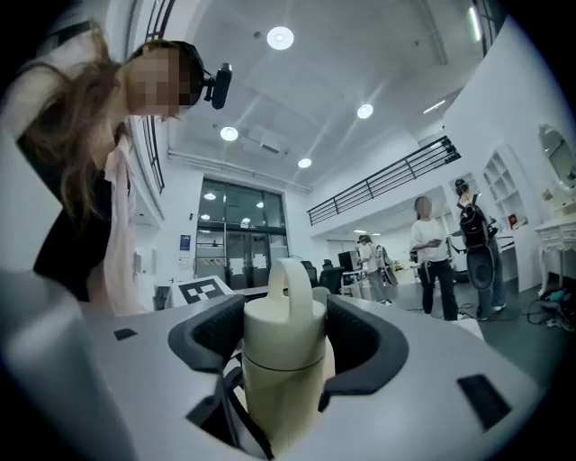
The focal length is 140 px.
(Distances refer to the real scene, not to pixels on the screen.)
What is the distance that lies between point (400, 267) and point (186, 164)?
10.68 meters

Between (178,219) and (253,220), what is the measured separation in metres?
2.70

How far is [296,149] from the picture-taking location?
4976mm

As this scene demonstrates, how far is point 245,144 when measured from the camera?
14.598 feet

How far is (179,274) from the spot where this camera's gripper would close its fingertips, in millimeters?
4603

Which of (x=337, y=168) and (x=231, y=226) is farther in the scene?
(x=337, y=168)

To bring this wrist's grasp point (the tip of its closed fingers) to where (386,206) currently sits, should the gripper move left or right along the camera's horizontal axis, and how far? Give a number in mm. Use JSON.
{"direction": "right", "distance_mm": 3218}

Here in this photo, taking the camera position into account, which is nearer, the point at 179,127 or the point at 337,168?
the point at 179,127

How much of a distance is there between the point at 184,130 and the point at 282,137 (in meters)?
3.49

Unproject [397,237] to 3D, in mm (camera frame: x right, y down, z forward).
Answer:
(5963, 509, 6046)

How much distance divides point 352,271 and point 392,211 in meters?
2.89

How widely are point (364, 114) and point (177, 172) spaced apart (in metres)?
6.58

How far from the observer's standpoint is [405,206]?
3606 mm

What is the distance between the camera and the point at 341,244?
7.55 m

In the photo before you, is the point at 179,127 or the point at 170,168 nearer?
the point at 179,127

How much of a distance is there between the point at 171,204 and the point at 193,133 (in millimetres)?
2590

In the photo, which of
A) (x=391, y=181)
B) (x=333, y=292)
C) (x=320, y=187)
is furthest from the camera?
(x=320, y=187)

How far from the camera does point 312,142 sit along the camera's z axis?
4679mm

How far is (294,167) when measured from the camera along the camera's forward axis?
19.146 ft

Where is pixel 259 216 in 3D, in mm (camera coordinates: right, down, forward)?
(-1073, -465, 5573)

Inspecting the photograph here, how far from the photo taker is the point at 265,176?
567.5 centimetres

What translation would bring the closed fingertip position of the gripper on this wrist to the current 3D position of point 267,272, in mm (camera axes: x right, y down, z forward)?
(-663, 1637, 4868)

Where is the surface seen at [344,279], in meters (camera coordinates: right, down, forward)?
(1.629, 1.439, 3.465)

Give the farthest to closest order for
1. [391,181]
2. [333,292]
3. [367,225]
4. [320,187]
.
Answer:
[320,187] > [367,225] > [391,181] > [333,292]

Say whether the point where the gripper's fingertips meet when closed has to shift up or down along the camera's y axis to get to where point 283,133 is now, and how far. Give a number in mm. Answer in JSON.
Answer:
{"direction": "up", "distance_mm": 3418}

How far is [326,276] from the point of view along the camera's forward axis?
1451 millimetres

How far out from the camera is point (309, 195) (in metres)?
6.95
